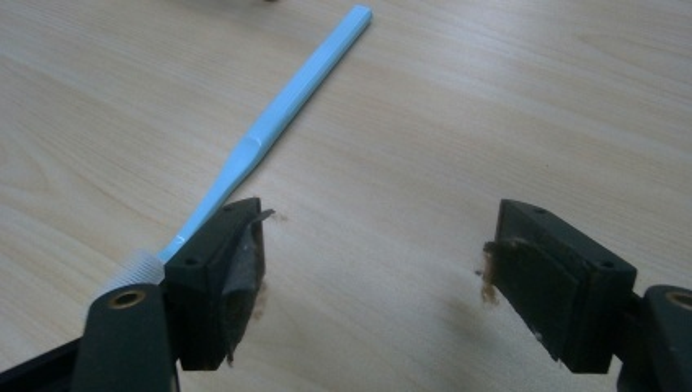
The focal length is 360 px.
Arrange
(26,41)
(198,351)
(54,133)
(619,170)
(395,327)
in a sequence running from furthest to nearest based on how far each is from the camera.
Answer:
(26,41) > (54,133) > (619,170) > (395,327) > (198,351)

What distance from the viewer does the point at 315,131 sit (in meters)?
0.159

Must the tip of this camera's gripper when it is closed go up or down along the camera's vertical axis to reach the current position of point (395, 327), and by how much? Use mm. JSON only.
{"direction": "down", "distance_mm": 37}

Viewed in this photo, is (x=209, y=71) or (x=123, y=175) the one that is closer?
(x=123, y=175)

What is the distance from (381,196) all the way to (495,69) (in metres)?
0.089

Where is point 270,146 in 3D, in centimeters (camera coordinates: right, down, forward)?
(-3.3, -2.2, 15.6)

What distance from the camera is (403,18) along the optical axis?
7.54 inches

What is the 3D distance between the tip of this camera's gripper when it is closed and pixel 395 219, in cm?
2.6

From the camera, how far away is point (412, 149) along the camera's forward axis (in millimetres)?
151

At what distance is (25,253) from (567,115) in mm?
233

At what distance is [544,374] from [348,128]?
116 mm

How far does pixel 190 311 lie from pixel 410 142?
0.113 m

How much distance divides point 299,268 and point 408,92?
0.096 m

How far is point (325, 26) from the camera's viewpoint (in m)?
0.193

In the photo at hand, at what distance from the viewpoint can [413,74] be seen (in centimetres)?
17.2

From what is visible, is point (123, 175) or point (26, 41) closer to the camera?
point (123, 175)

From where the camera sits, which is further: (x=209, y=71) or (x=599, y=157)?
(x=209, y=71)

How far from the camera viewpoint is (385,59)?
178mm

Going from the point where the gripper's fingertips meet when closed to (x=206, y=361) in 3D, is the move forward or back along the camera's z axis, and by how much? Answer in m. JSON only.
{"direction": "back", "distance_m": 0.045}

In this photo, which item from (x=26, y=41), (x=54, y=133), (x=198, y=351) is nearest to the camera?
(x=198, y=351)

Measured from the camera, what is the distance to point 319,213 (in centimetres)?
14.0

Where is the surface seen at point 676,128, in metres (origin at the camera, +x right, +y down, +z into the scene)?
(0.138, -0.028, 0.147)

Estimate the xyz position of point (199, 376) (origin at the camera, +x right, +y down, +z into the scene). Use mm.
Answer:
(-48, 59, 115)

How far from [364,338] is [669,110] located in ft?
0.529

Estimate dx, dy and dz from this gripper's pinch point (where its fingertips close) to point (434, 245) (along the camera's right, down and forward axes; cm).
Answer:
(2.4, 1.2, 1.8)

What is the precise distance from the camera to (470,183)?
0.141 metres

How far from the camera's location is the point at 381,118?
0.527 ft
